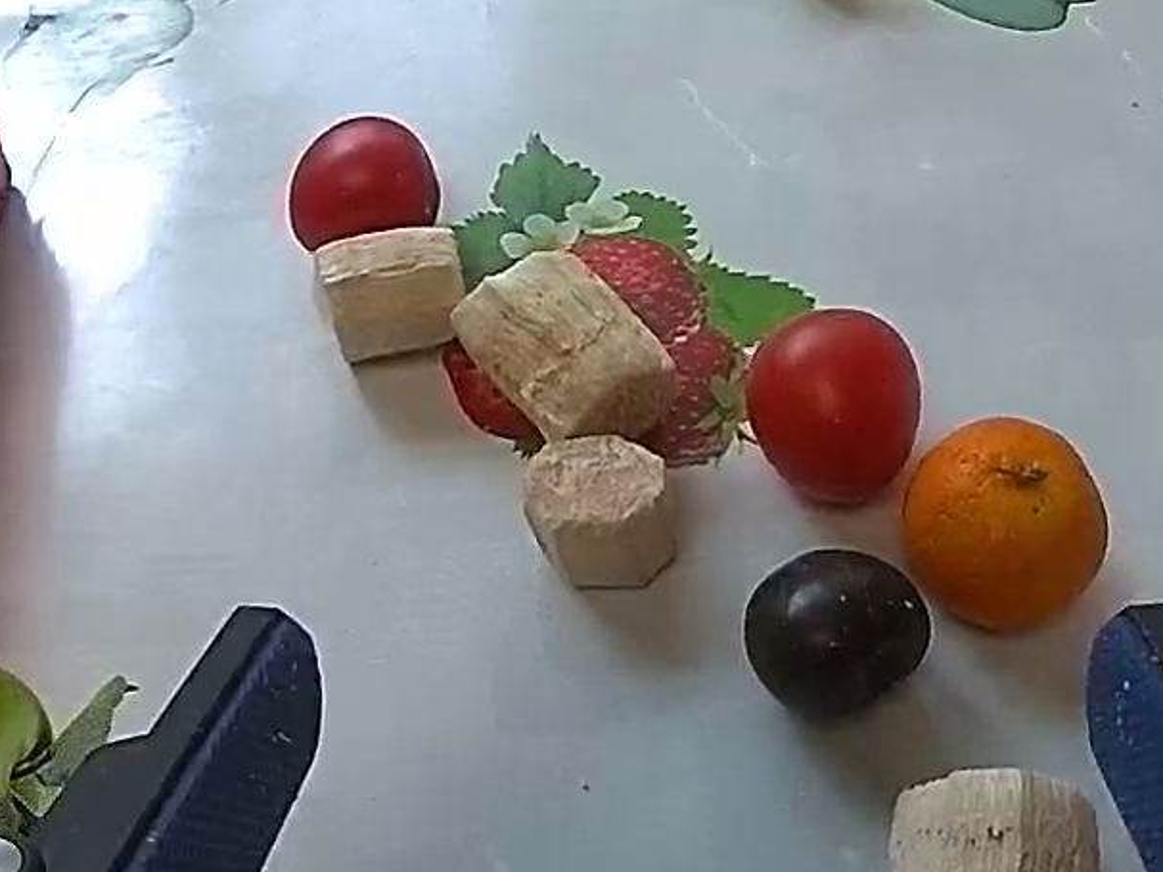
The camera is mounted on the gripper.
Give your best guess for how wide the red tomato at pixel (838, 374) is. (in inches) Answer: 1.2 in.
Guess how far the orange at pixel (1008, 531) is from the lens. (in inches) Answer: 7.1 in.
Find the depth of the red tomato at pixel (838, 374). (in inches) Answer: 7.9 in.
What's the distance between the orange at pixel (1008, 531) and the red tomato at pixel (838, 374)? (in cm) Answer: 4.0 cm.
